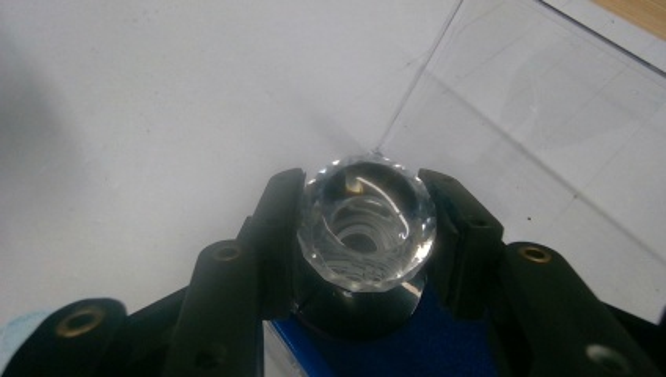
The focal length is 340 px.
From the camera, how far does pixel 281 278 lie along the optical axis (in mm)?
78

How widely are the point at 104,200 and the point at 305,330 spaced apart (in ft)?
0.392

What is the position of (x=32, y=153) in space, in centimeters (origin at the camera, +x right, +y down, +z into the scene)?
(-15.7, -1.8, 17.8)

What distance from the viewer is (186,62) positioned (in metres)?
0.211

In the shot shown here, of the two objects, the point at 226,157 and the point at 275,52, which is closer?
the point at 226,157

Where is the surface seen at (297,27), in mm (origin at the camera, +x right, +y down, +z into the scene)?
(-23, -108, 228)

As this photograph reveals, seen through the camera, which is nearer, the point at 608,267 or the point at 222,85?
the point at 608,267

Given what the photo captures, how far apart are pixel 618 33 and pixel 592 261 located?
0.177 meters

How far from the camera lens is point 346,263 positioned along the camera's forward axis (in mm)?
81

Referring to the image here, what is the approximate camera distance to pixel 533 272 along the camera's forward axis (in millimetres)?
64

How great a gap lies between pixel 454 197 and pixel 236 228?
0.355ft

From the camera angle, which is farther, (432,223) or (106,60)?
(106,60)

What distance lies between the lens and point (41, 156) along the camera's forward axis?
17.7 cm

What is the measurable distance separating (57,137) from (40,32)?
9.2 cm

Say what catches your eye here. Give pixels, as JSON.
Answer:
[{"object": "stamp", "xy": [366, 228]}]

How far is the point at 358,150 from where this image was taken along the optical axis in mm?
184

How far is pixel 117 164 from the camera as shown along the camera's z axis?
176 mm

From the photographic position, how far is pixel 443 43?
225 mm
